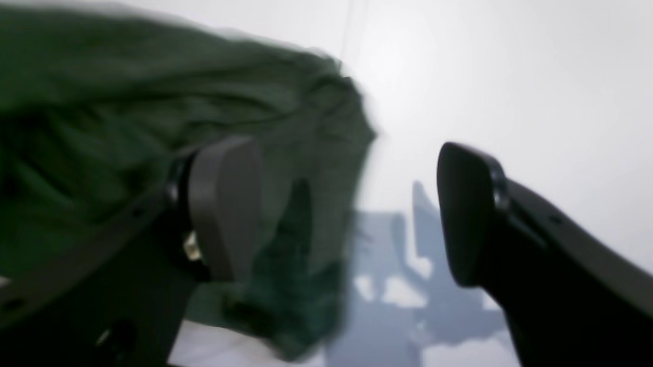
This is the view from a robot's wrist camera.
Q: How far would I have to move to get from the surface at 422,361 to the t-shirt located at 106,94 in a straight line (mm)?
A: 255 millimeters.
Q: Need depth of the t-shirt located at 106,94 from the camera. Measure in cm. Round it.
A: 20 centimeters.
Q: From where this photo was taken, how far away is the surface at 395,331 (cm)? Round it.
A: 22 centimeters.
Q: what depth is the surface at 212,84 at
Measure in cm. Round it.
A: 21 centimeters.
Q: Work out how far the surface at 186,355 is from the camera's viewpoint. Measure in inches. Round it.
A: 10 inches.
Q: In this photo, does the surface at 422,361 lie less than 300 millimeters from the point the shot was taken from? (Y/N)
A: Y.
